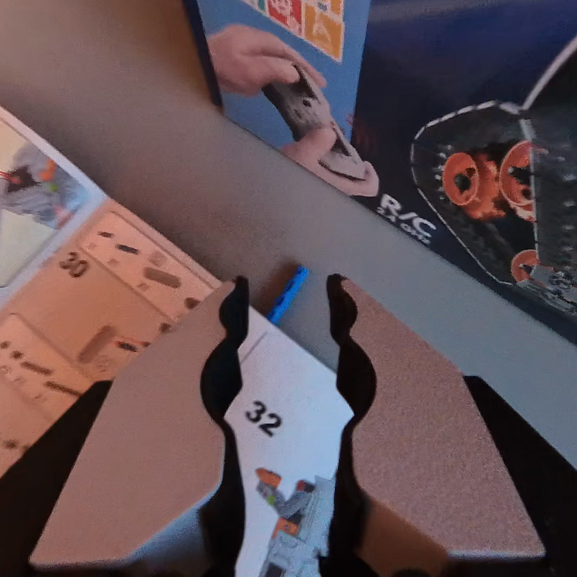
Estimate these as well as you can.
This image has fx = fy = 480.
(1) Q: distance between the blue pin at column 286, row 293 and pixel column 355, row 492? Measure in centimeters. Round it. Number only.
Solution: 11
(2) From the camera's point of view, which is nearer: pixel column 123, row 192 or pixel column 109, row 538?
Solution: pixel column 109, row 538
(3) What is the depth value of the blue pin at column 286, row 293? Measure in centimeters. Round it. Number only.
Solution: 17
